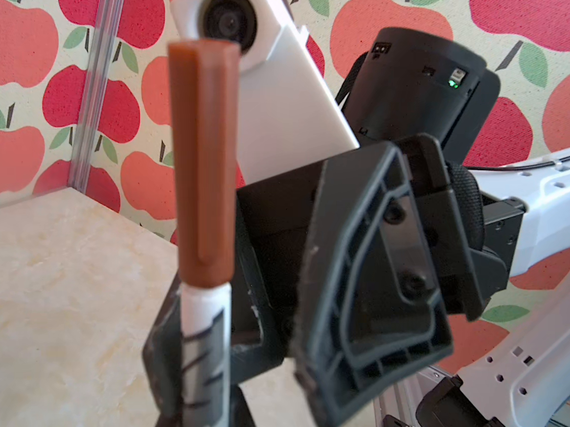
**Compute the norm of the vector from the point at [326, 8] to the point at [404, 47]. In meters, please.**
My estimate is 0.513 meters.

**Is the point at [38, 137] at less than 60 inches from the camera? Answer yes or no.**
Yes.

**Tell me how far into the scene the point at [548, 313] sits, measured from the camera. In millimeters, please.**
About 397 millimeters from the camera.

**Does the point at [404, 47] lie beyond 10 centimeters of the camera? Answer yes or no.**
Yes.

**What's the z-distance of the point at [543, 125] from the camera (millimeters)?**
The depth is 632 millimeters.

